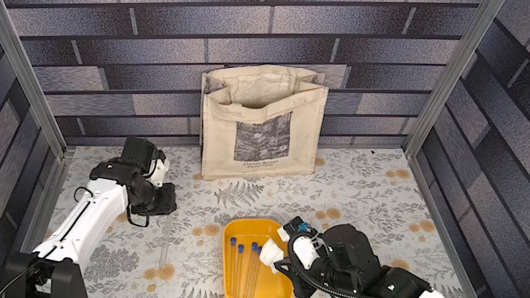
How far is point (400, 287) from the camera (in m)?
0.555
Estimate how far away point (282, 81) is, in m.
1.065
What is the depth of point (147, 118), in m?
1.185
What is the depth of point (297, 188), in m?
1.126
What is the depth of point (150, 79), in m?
1.079
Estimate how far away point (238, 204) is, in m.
1.090
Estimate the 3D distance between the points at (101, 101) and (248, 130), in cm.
47.9
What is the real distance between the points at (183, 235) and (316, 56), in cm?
62.6
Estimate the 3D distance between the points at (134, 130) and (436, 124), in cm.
96.8
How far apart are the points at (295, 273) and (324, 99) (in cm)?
51.9
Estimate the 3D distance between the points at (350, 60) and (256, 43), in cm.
27.7
